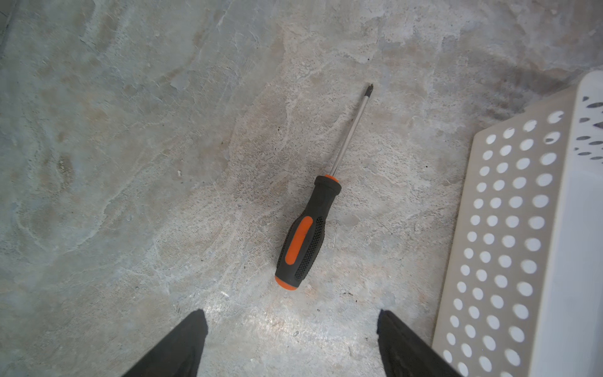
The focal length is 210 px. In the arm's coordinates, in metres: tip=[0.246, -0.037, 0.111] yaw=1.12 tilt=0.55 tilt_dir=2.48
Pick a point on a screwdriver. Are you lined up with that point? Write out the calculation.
Screwdriver: pixel (304, 238)
Going straight down, the gripper lands at: (284, 264)
Error right in the image ~ 0.016 m
Error up in the image ~ 0.019 m
Image right, in the arm's axes = (cos(yaw), sin(yaw)) = (cos(1.12), sin(1.12)) = (0.436, 0.900)
Image up, in the arm's axes = (-sin(yaw), cos(yaw)) = (-0.900, 0.436)
Move = error right * image right + error up * image up = 0.016 * (0.436, 0.900) + 0.019 * (-0.900, 0.436) = (-0.010, 0.023) m
Target = tip + move = (0.246, -0.037) + (-0.010, 0.023) = (0.236, -0.014) m
Length of the move = sqrt((-0.010)**2 + 0.023**2) = 0.025 m
Lined up (within 0.02 m)? 0.025 >= 0.02, so no
